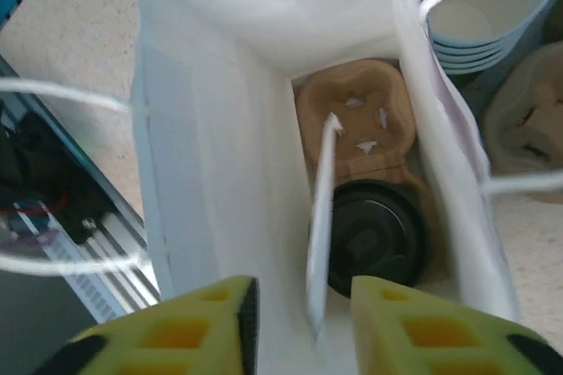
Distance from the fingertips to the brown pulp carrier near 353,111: thirty-three centimetres.
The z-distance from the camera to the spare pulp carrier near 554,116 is thirty-one centimetres.
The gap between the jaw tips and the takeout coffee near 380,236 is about nineteen centimetres.
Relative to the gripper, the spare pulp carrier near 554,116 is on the right.
